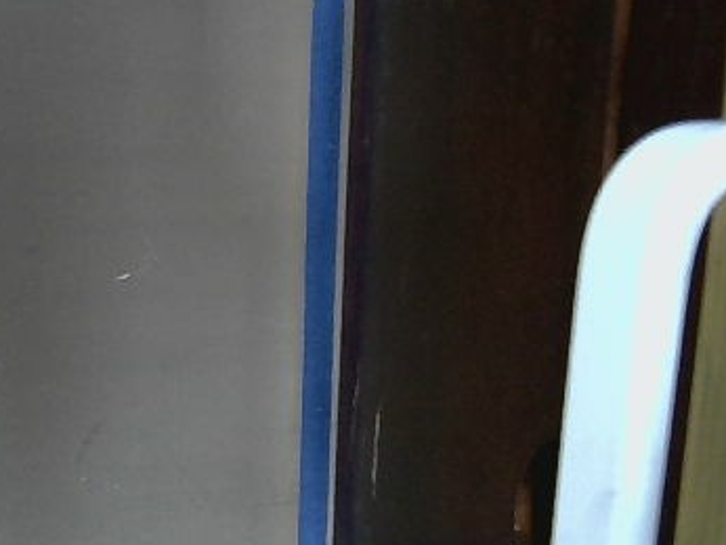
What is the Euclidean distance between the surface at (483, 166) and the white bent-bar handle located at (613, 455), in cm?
11.0 cm
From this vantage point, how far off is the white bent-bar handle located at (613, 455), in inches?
5.3 in
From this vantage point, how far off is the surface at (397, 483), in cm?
26.9 cm
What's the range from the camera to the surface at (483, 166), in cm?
23.2 cm
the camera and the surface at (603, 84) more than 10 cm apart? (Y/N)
Y
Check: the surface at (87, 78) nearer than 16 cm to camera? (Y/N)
N
